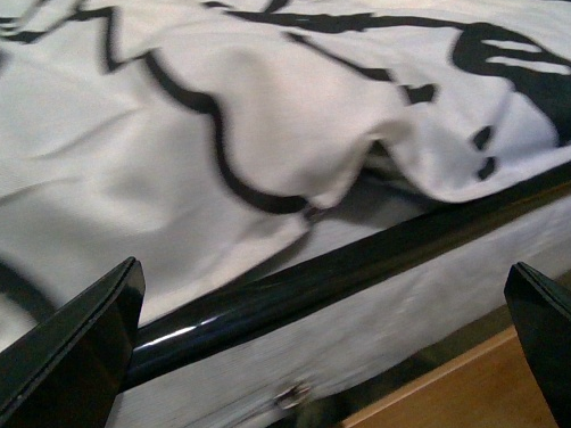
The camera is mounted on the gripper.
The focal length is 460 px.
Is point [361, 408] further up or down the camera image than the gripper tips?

Point [361, 408] is further down in the camera image.

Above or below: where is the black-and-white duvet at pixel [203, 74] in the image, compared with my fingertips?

The black-and-white duvet at pixel [203, 74] appears above the fingertips in the image.

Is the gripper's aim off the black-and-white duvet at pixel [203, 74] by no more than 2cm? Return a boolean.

false

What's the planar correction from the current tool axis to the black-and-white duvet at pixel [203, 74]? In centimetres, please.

Move 3.4cm to the left and 2.6cm up.

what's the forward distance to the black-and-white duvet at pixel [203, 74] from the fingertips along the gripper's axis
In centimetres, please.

Something like 6.9cm.

